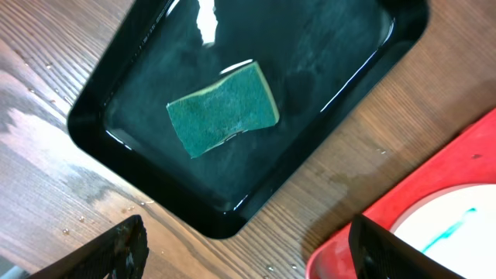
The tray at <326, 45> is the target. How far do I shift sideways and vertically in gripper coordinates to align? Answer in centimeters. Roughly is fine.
7 centimeters right / 5 centimeters up
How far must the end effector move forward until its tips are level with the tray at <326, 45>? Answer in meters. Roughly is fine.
0.17 meters
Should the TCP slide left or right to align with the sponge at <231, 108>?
left
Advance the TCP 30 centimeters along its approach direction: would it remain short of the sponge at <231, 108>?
no
